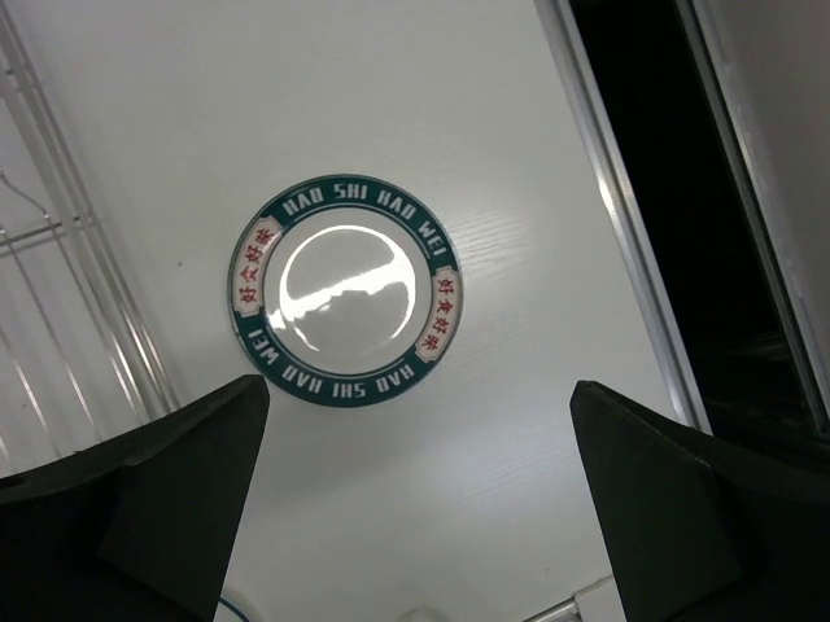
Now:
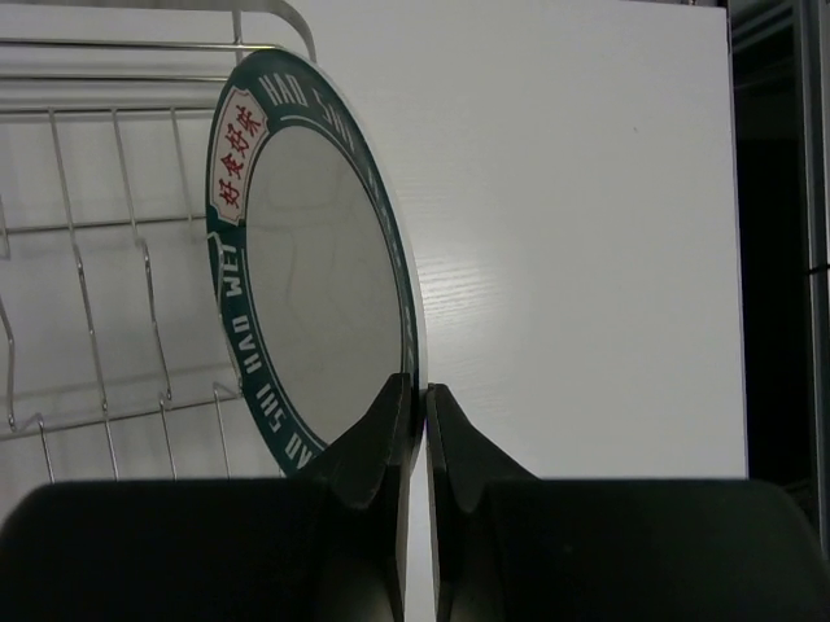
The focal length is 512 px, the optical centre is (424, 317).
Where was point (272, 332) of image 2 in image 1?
out of view
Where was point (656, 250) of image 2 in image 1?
[432, 26]
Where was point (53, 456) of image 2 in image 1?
out of view
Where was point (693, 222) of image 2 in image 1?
out of view
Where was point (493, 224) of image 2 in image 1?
[243, 40]
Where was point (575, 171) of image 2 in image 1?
out of view
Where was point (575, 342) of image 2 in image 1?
[362, 133]
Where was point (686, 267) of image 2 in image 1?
[473, 35]
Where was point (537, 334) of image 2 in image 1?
[318, 133]
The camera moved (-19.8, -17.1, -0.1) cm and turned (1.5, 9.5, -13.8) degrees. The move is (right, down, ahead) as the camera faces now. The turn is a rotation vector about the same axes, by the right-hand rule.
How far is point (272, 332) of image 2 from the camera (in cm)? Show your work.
Match in image 1: out of view, so can't triangulate
Estimated depth ~ 22.0 cm
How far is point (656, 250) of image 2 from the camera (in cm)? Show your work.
Match in image 1: (432, 26)
Lens distortion: small
Without the rotation = (432, 26) rotated by (-1.5, -9.5, 13.8) degrees = (415, 43)
Disparity in x = 415 - 656 = -241 px
Pixels from centre = 415 - 424 = -9 px
Depth = (focal length * move right - pixels from centre * move ahead) / disparity = (512 * (-19.8) - (-9) * (-0.1)) / (-241) = (-10137.6 - 0.9) / (-241) = -10138.5 / (-241) = 42.1 cm
